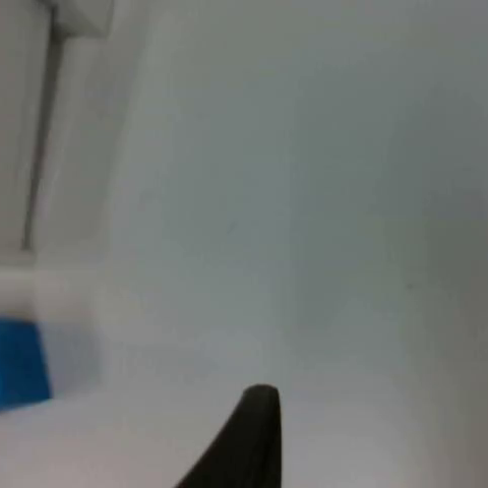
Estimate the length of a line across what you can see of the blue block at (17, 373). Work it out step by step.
Actual size: about 5.1 cm
Endpoints: (17, 320), (17, 406)
Size in pixels = 406 - 320 = 86 px
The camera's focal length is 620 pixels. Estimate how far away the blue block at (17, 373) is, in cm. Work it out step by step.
Depth = focal length * actual size / size in pixels = 620 * 5.1 / 86 = 36.8 cm
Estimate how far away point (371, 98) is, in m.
0.379
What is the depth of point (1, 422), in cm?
37.4
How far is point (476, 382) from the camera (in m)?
0.339
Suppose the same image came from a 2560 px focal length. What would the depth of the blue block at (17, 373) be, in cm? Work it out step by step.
Depth = focal length * actual size / size in pixels = 2560 * 5.1 / 86 = 151.8 cm
